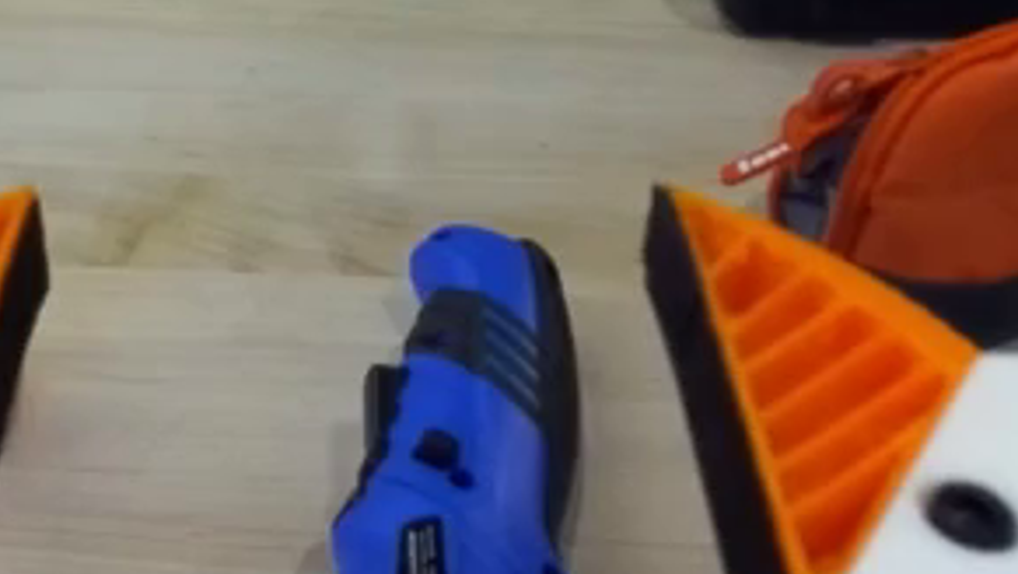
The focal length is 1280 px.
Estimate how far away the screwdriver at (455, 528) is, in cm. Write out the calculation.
Physical span ≈ 5.0 cm
Edges: (342, 514), (560, 541)
Apparent span = √((560 - 342)² + (541 - 514)²) = 220 px
Distance = focal length × physical span / apparent span = 1280 × 5.0 / 220 = 29.1 cm
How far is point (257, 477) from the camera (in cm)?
34.3
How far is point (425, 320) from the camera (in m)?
0.346
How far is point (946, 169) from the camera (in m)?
0.342
